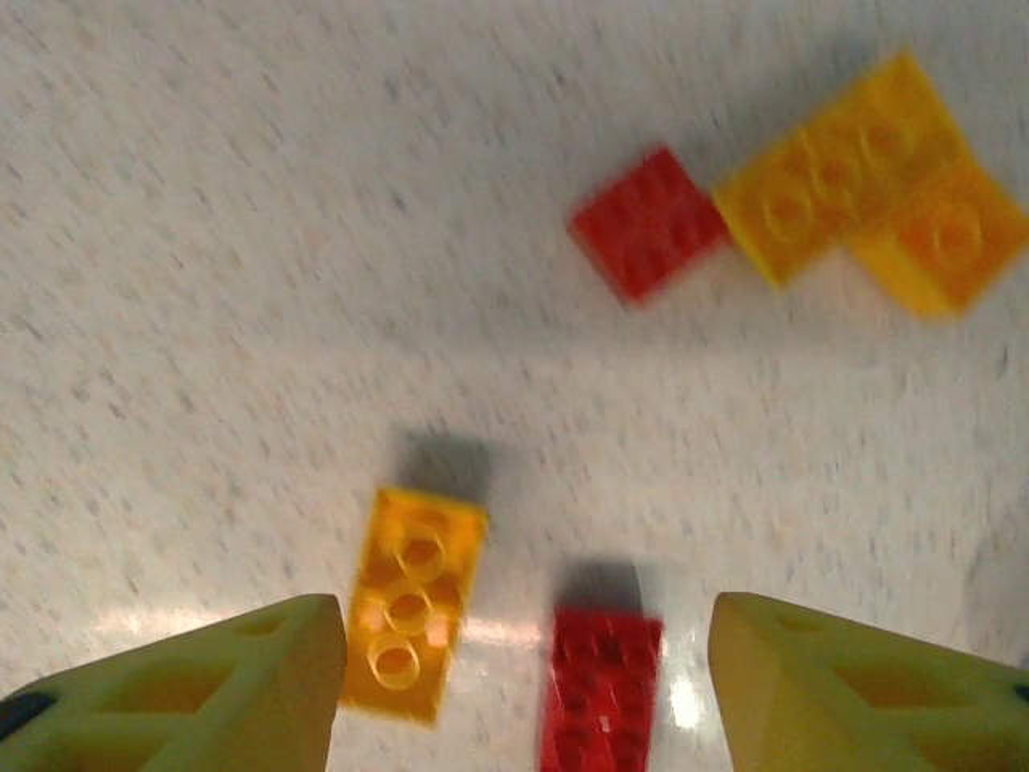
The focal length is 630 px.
Input: Tallying items from right to left across the image, does the small red lego at (651,221) get tallied before the yellow lego at (426,537)?
Output: yes
Input: Sorting by position in the frame with the lowest in the image listed first, which of the small red lego at (651,221) or the yellow lego at (426,537) comes first?
Output: the yellow lego
Input: If I want to set a napkin beside the yellow lego at (426,537) on the side away from the small red lego at (651,221), which side of the yellow lego at (426,537) is that in the image, left or right?
Output: left
Input: If your eyes travel up the frame, which of the yellow lego at (426,537) or the small red lego at (651,221) is the final one they meet?
Output: the small red lego
